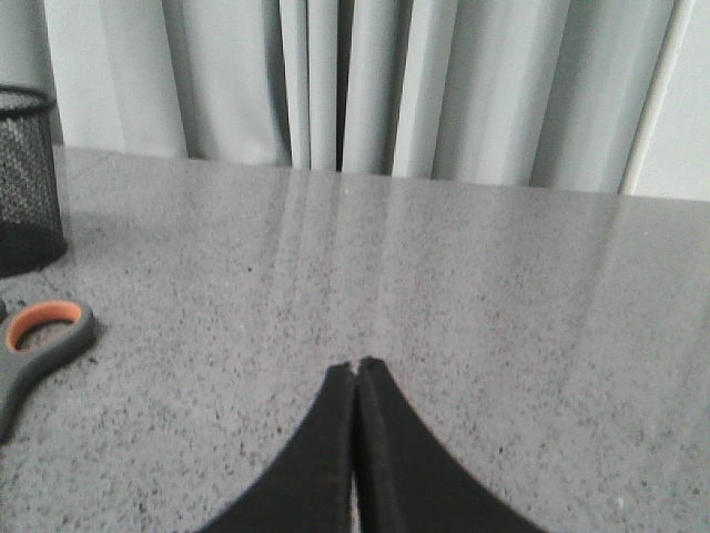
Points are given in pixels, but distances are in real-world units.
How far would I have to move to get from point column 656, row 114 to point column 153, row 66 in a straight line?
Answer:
It comes to 53.5 cm.
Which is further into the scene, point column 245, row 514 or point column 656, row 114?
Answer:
Point column 656, row 114.
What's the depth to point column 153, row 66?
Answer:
Maybe 56.4 cm.
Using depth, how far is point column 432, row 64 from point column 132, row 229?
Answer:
It's about 34.7 cm.
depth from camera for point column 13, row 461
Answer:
I'd say 20.3 cm.
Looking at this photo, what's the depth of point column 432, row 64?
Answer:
Looks like 57.4 cm.
